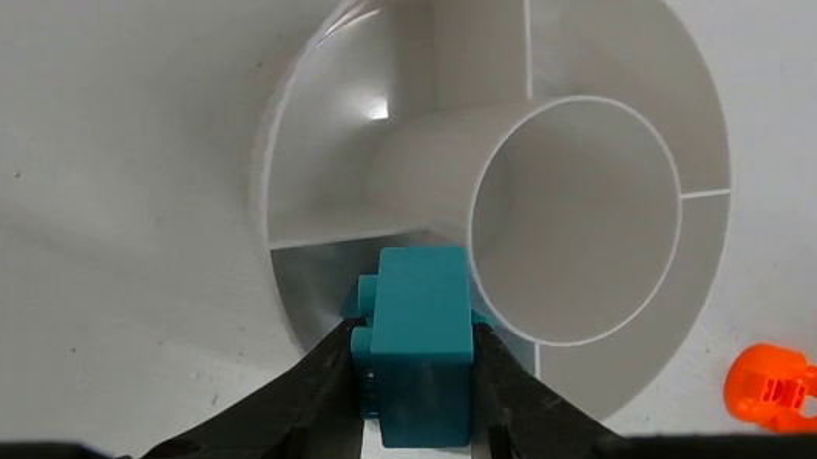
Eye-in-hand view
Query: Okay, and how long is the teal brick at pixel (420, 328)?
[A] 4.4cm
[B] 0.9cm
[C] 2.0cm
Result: [A] 4.4cm
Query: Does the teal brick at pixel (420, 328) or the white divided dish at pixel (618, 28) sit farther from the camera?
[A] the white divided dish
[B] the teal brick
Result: [A] the white divided dish
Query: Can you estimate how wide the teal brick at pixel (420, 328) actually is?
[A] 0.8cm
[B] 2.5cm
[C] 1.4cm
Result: [B] 2.5cm
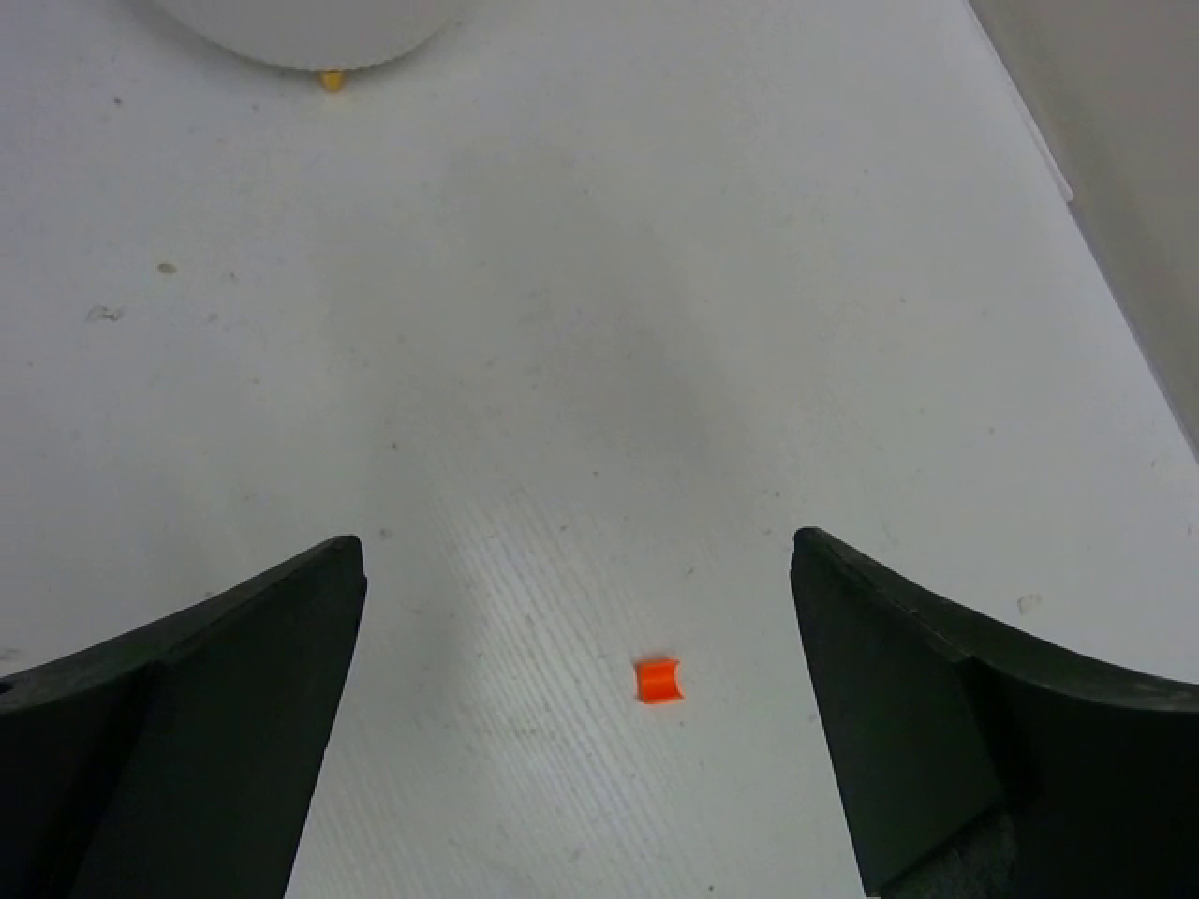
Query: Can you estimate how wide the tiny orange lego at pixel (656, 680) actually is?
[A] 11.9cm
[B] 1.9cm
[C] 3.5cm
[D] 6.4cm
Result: [B] 1.9cm
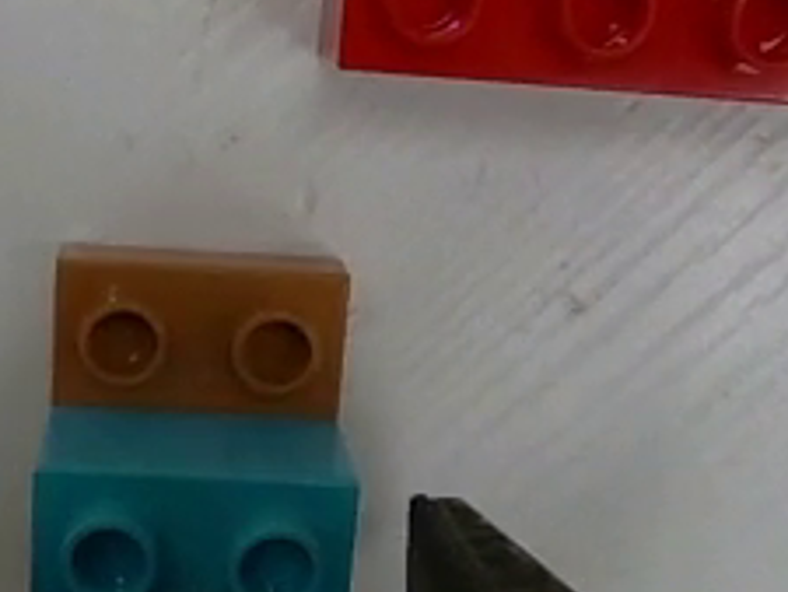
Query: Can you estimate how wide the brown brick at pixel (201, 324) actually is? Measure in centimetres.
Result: 1.7cm
